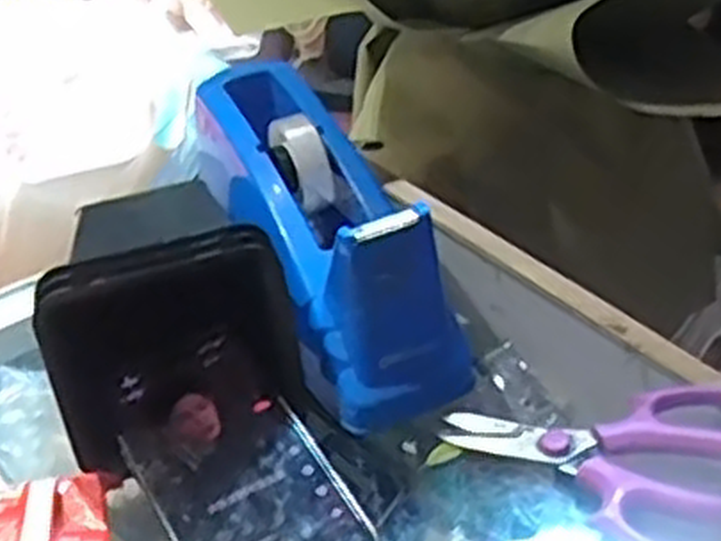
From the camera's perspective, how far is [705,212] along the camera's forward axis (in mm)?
812

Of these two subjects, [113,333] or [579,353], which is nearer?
[113,333]

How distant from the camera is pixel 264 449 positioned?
1.454 ft

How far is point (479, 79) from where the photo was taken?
0.721 metres

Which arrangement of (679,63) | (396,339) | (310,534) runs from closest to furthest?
(310,534)
(396,339)
(679,63)

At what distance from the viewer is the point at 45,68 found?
95.5cm

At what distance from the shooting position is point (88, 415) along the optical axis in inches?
17.38

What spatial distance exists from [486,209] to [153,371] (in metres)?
0.348

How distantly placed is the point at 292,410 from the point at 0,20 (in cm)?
78.1

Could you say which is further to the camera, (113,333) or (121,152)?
(121,152)

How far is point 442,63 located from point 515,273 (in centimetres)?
23.8

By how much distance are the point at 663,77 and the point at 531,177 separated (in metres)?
0.115

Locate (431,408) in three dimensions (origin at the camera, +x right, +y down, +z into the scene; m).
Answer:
(0.034, 0.066, 0.484)

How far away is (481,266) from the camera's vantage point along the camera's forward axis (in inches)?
23.18

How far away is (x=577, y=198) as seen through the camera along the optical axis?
747 mm

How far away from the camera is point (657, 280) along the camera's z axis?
2.573ft

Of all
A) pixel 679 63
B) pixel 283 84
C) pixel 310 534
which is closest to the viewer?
pixel 310 534

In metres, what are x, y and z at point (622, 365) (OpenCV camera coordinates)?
(0.133, 0.048, 0.518)

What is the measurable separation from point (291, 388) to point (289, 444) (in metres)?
0.029

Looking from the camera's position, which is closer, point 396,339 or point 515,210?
point 396,339

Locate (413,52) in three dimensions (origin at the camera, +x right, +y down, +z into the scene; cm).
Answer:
(4.1, -16.6, 76.9)

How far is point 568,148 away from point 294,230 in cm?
29.9

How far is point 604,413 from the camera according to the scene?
54.7 cm
